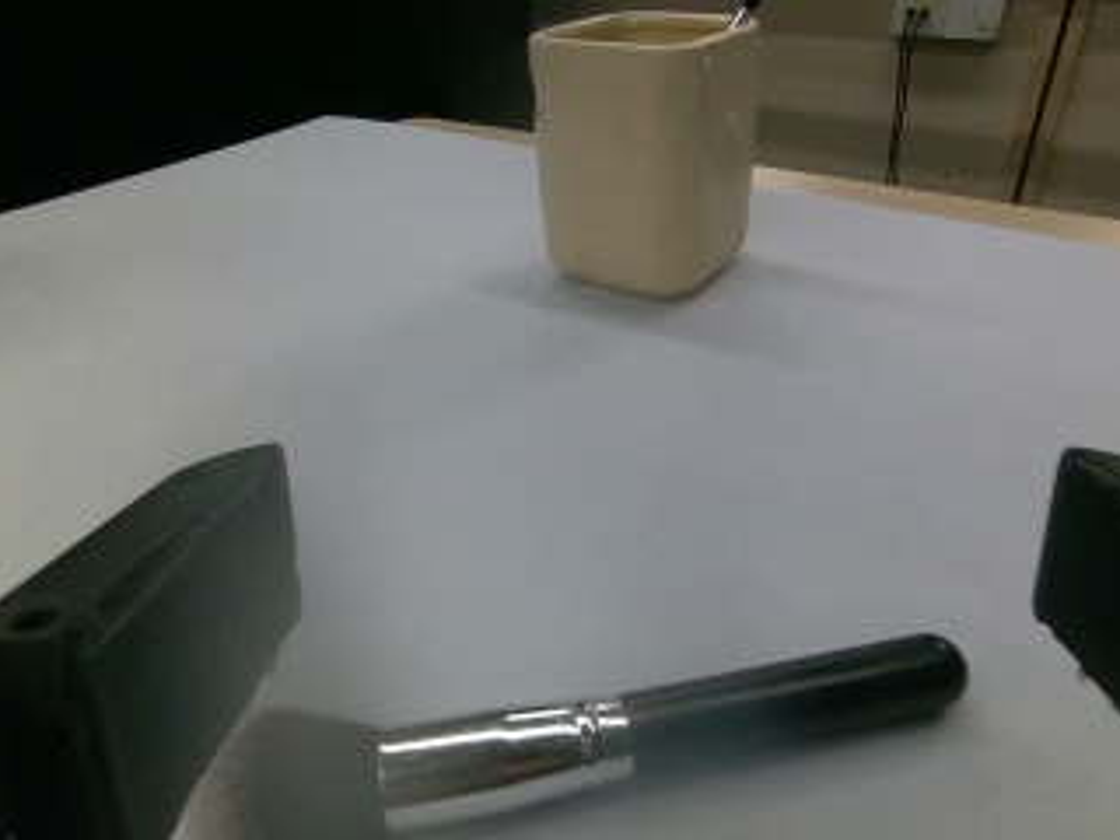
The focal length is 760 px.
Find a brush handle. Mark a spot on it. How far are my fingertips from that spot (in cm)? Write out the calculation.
Where the fingertips would meet: pixel (654, 463), depth ≈ 11.2 cm
Brush handle: pixel (810, 698), depth ≈ 16.4 cm
Ahead = object depth - fingertip depth = 16.4 - 11.2 = 5.2 cm
Right of the fingertips ≈ 3.8 cm
Down from the fingertips ≈ 5.4 cm
Straight-line distance = √(ahead² + right² + down²) = √(5.2² + 3.8² + 5.4²) = 8.4 cm
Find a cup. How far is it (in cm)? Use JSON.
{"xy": [642, 75], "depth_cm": 28.9}
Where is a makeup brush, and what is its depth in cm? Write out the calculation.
Location: (341, 778)
Edges: (224, 786), (950, 701)
Size in pixels = √((950 - 224)² + (786 - 701)²) = 731 px
Physical size ≈ 16.3 cm
Depth = focal length · physical size / size in pixels = 760 · 16.3 / 731 = 16.9 cm
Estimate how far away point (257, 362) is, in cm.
32.5
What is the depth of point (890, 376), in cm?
29.1
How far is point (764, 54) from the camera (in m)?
1.47
